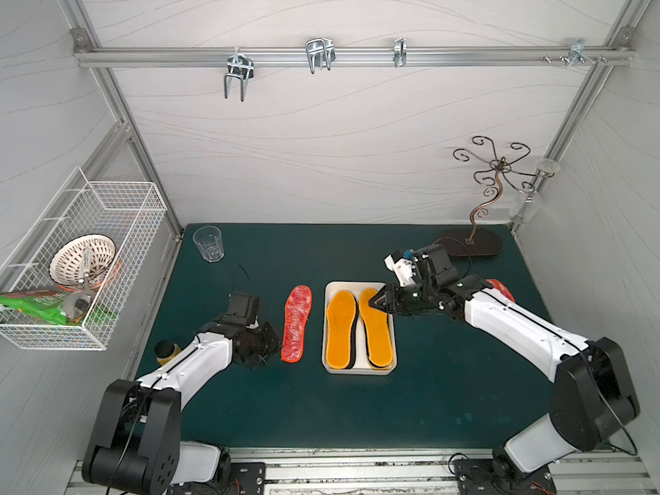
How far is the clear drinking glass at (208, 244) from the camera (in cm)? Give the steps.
True span ≈ 12.0 cm
Edges: (206, 225), (209, 262)
Apparent span = √((209 − 206)² + (262 − 225)²) = 37 px
Focal length ≈ 360 px
Depth = focal length × true span ÷ apparent span = 360 × 12.0 ÷ 37 = 116.8 cm
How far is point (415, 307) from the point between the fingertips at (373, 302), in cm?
13.2
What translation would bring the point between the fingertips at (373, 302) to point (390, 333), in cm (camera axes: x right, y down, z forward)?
5.4, 9.2, 8.8
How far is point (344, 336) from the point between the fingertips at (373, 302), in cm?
15.5
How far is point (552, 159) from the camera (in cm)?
104.0
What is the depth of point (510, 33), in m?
0.817
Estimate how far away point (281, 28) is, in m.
0.806
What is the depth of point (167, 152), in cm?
103.6
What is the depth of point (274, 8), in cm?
77.8
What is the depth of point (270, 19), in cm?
78.9
